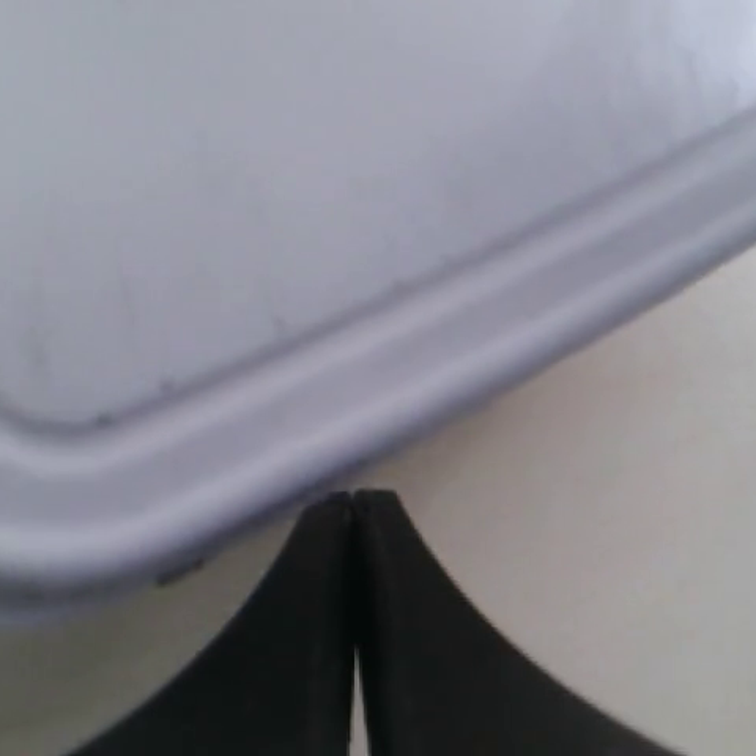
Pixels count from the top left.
Query: How far into the scene is the lid located at (237, 189), counting from the camera? Round it. Don't use digits.
Result: eight centimetres
Query: In this wrist-cam shot, is the lid located at (237, 189) on the left or the right side of the fingers?
Result: left
